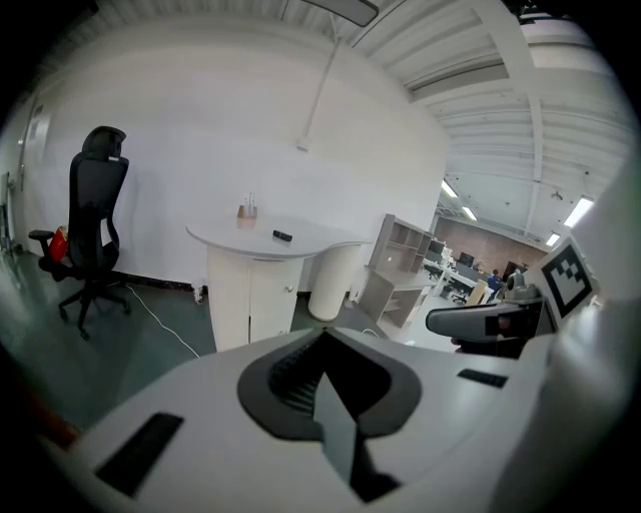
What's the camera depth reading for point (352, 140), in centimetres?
108.9 cm, roughly.
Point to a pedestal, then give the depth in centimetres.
(250, 301), 47.0 cm
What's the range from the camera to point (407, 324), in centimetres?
I'd estimate 180.0 cm.
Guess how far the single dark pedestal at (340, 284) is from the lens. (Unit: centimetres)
I can't see the single dark pedestal here.
